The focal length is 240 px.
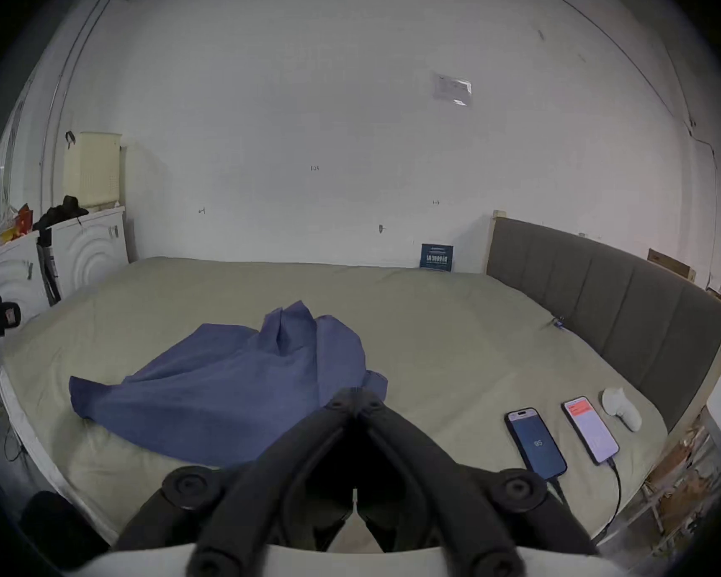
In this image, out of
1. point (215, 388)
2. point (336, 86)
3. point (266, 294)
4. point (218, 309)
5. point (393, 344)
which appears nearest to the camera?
point (215, 388)

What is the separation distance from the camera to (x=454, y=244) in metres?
1.187

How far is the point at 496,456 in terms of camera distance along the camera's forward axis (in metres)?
0.260

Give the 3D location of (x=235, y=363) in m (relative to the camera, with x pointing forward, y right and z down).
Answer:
(0.404, -0.242, 0.145)

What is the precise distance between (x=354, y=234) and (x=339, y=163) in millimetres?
355

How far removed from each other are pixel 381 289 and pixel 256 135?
0.963 meters

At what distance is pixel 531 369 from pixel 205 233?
149.5cm

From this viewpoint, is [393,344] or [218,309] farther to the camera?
[218,309]

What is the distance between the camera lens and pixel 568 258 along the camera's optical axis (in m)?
0.571

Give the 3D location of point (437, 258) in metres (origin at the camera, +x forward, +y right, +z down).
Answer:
(1.211, 0.410, -0.159)

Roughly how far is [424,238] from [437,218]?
0.123 m

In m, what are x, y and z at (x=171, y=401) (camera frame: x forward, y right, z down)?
(0.285, -0.316, 0.190)

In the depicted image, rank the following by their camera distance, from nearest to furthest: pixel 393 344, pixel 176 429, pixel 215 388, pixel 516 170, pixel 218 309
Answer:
pixel 176 429
pixel 215 388
pixel 393 344
pixel 218 309
pixel 516 170

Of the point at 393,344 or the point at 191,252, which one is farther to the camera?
the point at 191,252

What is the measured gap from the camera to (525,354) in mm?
474

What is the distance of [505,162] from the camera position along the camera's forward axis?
3.350 feet

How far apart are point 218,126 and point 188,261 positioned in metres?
0.743

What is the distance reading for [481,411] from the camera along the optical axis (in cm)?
34.4

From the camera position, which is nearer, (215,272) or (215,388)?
(215,388)

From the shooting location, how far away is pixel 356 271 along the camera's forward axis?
1.047m

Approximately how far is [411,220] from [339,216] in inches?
14.11

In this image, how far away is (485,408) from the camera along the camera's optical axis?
1.150ft

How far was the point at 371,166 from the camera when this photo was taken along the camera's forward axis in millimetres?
1034
